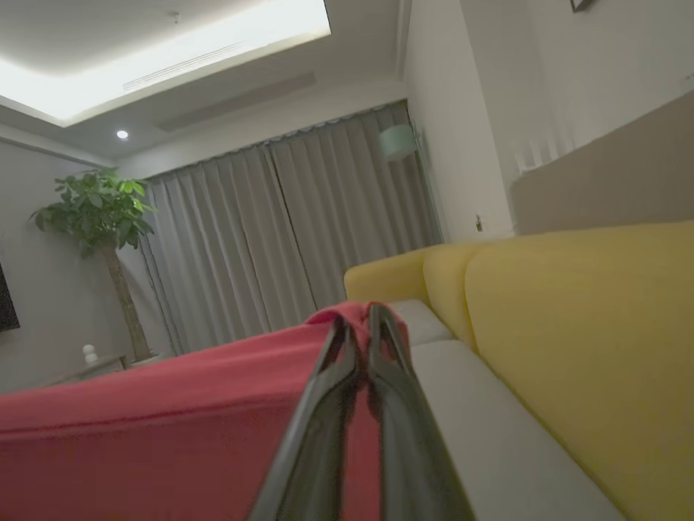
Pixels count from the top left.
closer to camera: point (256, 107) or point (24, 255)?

Point (24, 255).

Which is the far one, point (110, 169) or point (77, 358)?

Point (110, 169).

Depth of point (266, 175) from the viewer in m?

3.56 metres.

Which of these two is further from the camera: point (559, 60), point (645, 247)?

Point (559, 60).

